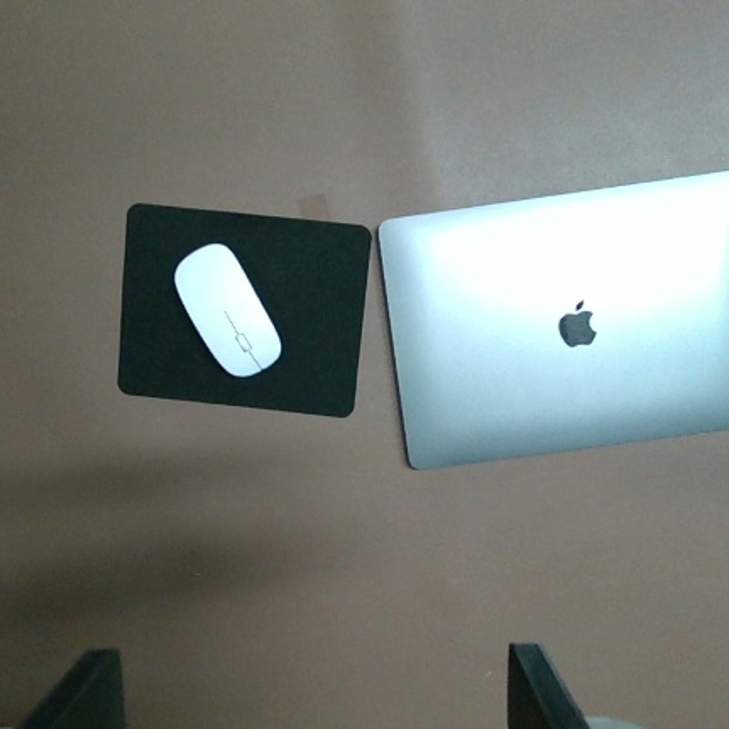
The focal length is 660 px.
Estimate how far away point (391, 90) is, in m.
0.526
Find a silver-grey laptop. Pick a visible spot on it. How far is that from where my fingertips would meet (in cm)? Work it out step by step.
Where the fingertips would meet: at (319, 661), depth ≈ 16.4 cm
Silver-grey laptop: at (582, 320), depth ≈ 54.1 cm
Ahead = object depth - fingertip depth = 54.1 - 16.4 = 37.7 cm
Right of the fingertips ≈ 19.4 cm
Down from the fingertips ≈ -13.9 cm
Total distance = √(ahead² + right² + down²) = √(37.7² + 19.4² + (-13.9)²) = 44.6 cm
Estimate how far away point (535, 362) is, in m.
0.547
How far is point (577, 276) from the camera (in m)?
0.536
